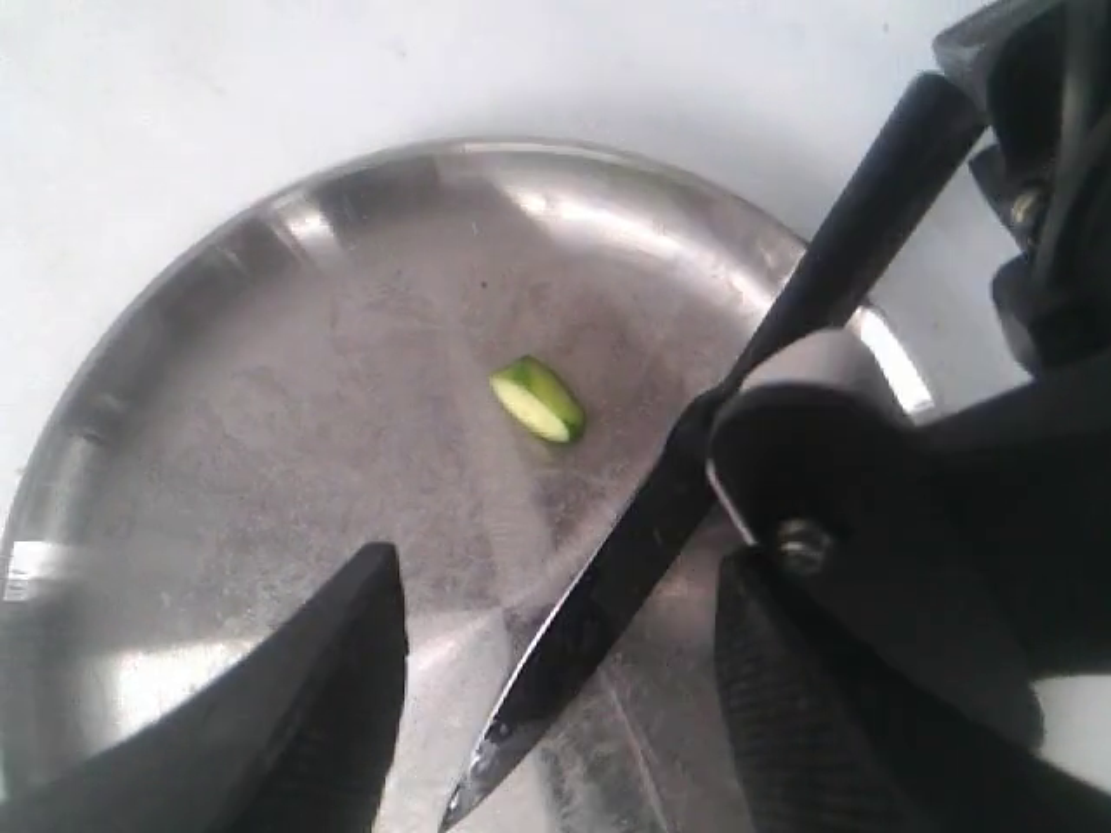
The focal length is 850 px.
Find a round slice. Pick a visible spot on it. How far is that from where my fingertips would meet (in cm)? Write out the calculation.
Where the fingertips would meet: at (565, 605), depth ~ 12.0 cm
Round slice: at (533, 394), depth ~ 21.8 cm
Forward = object depth - fingertip depth = 21.8 - 12.0 = 9.8 cm
Right of the fingertips ~ -0.7 cm
Down from the fingertips ~ -2.7 cm
Total distance = sqrt(forward**2 + right**2 + down**2) = sqrt(9.8**2 + (-0.7)**2 + (-2.7)**2) = 10.2 cm
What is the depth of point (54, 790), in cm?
6.4
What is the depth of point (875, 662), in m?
0.086
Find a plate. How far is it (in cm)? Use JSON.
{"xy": [287, 408], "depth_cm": 23.7}
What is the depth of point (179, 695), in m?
0.220
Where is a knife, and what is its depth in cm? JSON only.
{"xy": [934, 125], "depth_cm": 20.7}
